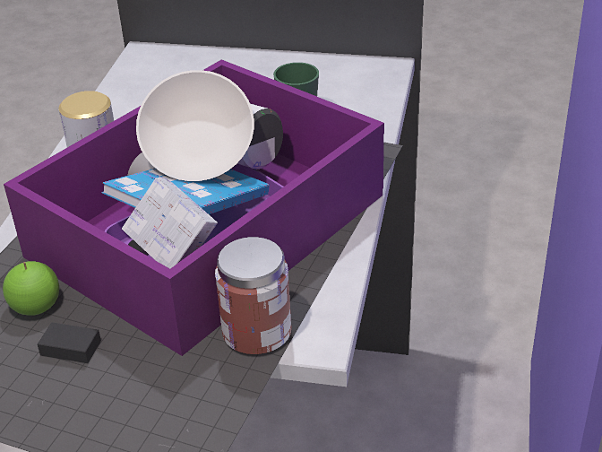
How much further away from here is the spot at pixel (477, 240) than the bowl at (194, 126)? Tell me briefly.
Looks like 1.11m.
Work out how far the spot at pixel (215, 53) is from the camera's viewpoint. Tell me briefly.
It's about 1.76m away.
For this image, determine the depth of the spot at pixel (520, 140). Tell me briefly.
I'd say 2.81m.
How far from the camera would you say the jar at (253, 295) is? Tell me briefly.
About 1.10m from the camera.
Looking at this photo, is the box at (168, 223) farther from the camera than the spot at pixel (361, 340)?
no
How much distance separates the camera from the spot at pixel (52, 204)? Tell me briefly.
Depth: 1.21m.
Estimate the distance from the camera to the spot at pixel (103, 256). Tell me briefly.
Around 1.17m.
Give me the range from the camera to the spot at pixel (79, 255). Tell me briefly.
1.21m, roughly.
